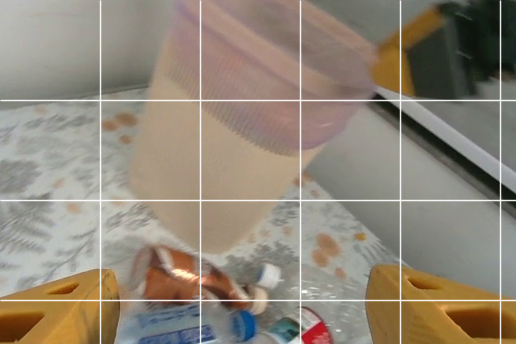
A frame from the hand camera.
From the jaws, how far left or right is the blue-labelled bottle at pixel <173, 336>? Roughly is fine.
Just about 6 centimetres left.
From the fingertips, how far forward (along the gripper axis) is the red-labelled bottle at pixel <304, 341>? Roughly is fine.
22 centimetres or so.
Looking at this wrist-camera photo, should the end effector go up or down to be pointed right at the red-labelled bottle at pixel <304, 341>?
Down in the wrist-cam view.
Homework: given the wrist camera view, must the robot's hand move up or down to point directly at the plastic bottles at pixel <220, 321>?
In the picture, down.
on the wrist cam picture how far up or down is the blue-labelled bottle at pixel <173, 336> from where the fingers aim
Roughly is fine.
Target offset 26 centimetres down.
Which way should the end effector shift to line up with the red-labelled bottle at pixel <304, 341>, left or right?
Going by the photo, right.
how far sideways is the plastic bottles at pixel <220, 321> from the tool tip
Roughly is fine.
It comes to 2 centimetres left.
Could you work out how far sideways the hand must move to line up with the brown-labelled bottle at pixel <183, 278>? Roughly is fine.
6 centimetres left.
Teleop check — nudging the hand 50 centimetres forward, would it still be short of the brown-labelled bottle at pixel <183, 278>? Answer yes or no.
no
